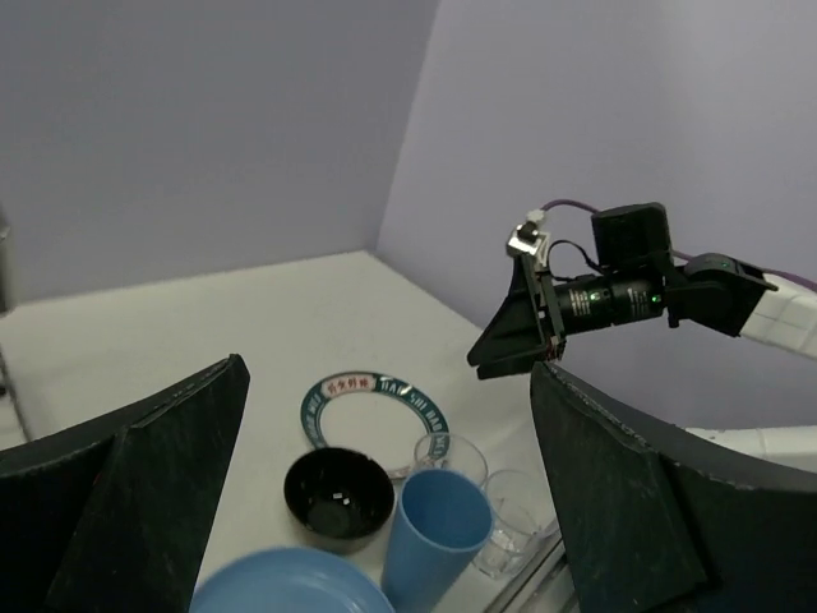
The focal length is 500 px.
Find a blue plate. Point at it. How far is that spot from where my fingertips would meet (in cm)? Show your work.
Where the fingertips would meet: pixel (386, 369), depth ≈ 14.9 cm
Blue plate: pixel (296, 580), depth ≈ 45.9 cm
Ahead = object depth − fingertip depth = 45.9 − 14.9 = 31.0 cm
Right of the fingertips ≈ -9.6 cm
Down from the fingertips ≈ 23.3 cm
Distance = √(ahead² + right² + down²) = √(31.0² + (-9.6)² + 23.3²) = 40.0 cm
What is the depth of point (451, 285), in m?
1.09
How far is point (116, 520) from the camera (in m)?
0.09
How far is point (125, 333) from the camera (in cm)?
71.0
